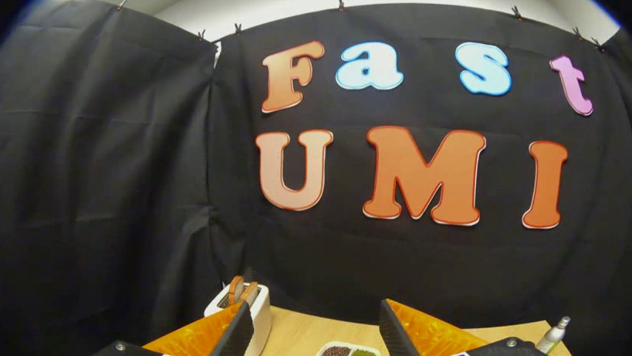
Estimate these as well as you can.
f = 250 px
What distance separates point (248, 222) from the camera? [cm] Tell me briefly.
Answer:
99.1 cm from the camera.
Compute the depth difference, point (231, 91) minus point (501, 147). [cm] Tell me briefly.
Answer:
My estimate is 41.5 cm.
Depth-wise, point (257, 57) or point (493, 276): which comes first? Tell me briefly.
Answer:
Closer: point (493, 276)
Tell me the distance from the viewpoint to point (356, 242). [cm] Tell me briefly.
Answer:
Around 79.0 cm.
Could you estimate how far point (481, 49) is from the camera? [cm] Tell me briefly.
Answer:
It's about 60.4 cm away.
